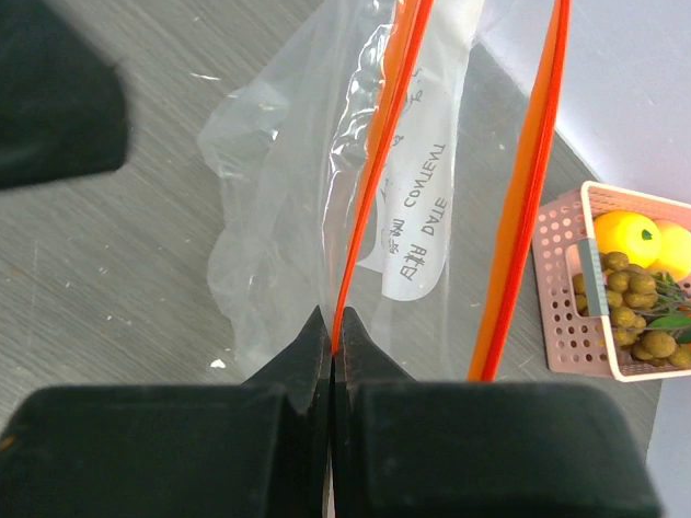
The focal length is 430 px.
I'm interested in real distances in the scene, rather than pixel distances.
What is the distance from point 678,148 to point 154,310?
2.159 feet

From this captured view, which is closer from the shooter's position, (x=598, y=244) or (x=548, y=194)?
(x=598, y=244)

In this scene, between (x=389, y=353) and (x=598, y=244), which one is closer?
(x=389, y=353)

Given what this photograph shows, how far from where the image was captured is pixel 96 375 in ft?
0.927

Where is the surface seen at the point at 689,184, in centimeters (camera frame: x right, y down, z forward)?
(47.6, -10.3, 59.6)

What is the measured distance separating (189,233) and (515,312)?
35.6 centimetres

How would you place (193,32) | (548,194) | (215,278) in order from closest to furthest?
(215,278) < (193,32) < (548,194)

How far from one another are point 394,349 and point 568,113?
44.0 centimetres

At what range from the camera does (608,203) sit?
0.507 metres

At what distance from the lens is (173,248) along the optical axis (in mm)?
324

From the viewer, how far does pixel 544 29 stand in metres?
0.538

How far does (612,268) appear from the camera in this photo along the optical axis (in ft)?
1.477

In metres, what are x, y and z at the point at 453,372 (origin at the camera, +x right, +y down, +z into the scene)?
(0.107, 0.113, 0.425)

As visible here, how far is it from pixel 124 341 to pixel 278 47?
296mm

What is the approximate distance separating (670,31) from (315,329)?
23.02 inches

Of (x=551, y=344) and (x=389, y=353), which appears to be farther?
(x=551, y=344)

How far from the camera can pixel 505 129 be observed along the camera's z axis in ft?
1.788

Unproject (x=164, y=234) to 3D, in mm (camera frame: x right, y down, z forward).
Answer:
(-137, -18, 323)

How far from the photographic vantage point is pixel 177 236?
328mm

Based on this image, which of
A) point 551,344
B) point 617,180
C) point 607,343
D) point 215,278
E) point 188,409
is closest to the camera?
point 188,409

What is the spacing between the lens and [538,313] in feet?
1.641

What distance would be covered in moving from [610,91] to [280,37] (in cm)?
42.8

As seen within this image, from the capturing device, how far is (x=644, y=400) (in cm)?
56.7
